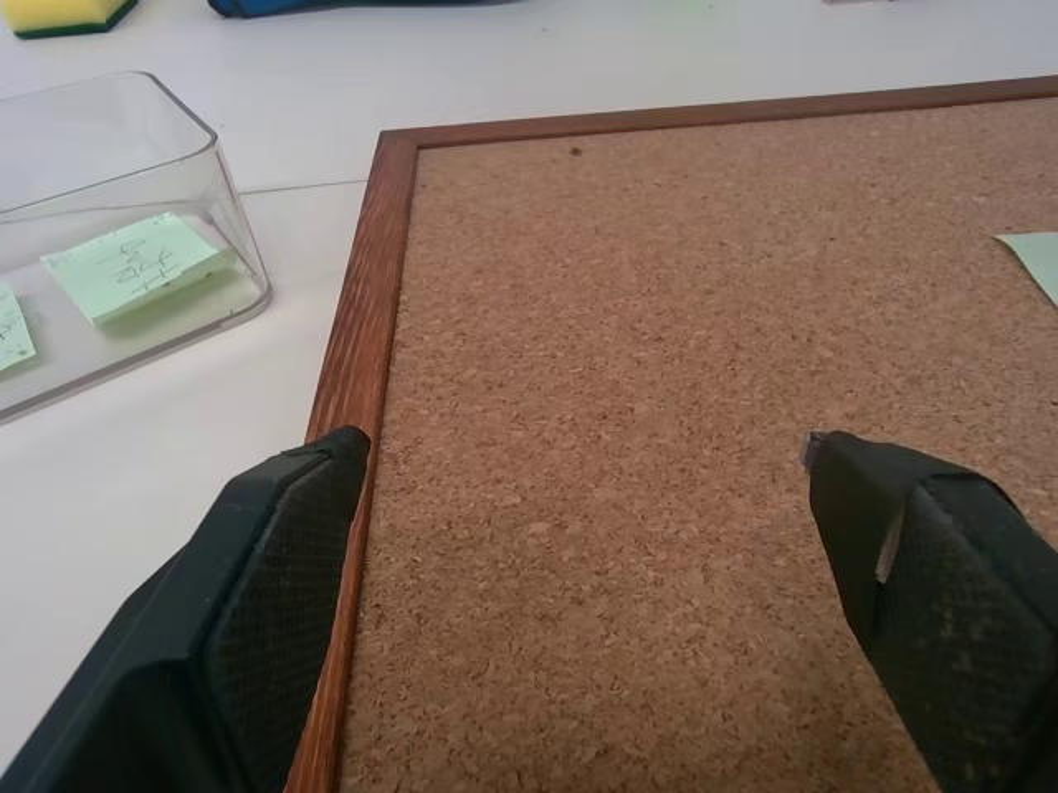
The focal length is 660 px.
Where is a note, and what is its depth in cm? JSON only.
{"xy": [134, 265], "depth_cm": 23.5}
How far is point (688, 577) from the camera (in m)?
0.128
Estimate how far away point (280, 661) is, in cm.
6.9
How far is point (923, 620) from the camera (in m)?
0.069
